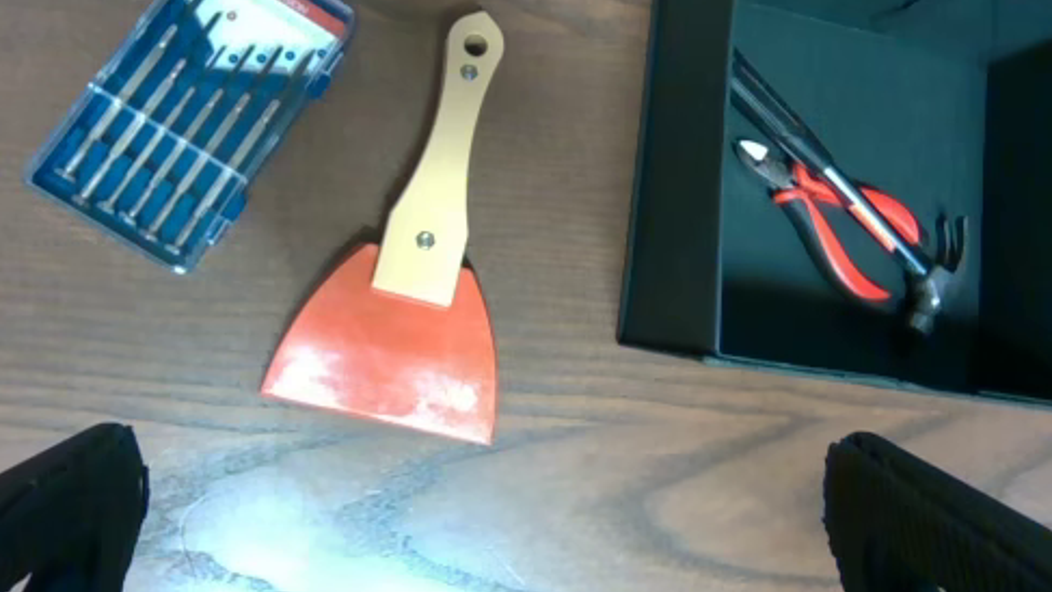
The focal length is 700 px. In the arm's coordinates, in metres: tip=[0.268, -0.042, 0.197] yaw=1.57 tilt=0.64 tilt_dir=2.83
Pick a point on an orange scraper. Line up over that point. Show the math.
Orange scraper: pixel (387, 346)
Where the gripper would land: (375, 375)
Gap right in the picture ≈ 0.004 m
Gap up in the picture ≈ 0.011 m
Picture right, in the arm's axes = (cos(yaw), sin(yaw)) = (cos(1.57), sin(1.57)) = (0.001, 1.000)
Picture up, in the arm's axes = (-sin(yaw), cos(yaw)) = (-1.000, 0.001)
Move = gap right × picture right + gap up × picture up = 0.004 × (0.001, 1.000) + 0.011 × (-1.000, 0.001) = (-0.011, 0.004) m
New position = tip + move = (0.268, -0.042) + (-0.011, 0.004) = (0.257, -0.038) m
Length of the move = √((-0.011)² + 0.004²) = 0.012 m
Lined up already (within 0.02 m)? 0.012 < 0.02, so yes
